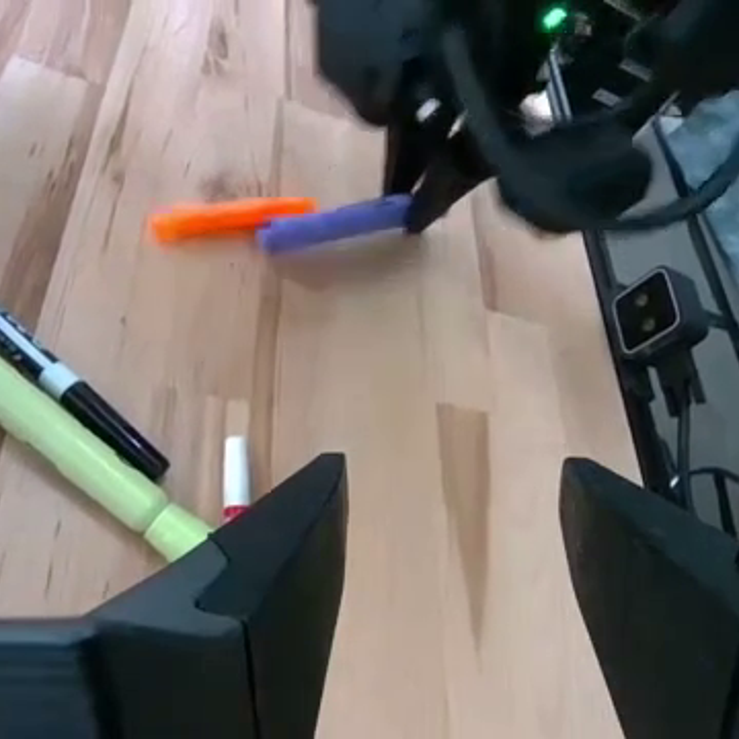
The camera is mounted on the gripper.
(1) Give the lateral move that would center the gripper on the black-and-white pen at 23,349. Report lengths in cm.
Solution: left 15 centimeters
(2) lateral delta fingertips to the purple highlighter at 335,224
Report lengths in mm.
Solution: left 47 millimeters
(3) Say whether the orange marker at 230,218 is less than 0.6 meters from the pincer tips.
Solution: yes
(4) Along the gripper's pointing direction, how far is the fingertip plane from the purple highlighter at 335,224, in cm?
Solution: roughly 25 centimeters
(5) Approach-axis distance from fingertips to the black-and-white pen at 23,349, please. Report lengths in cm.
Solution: roughly 14 centimeters
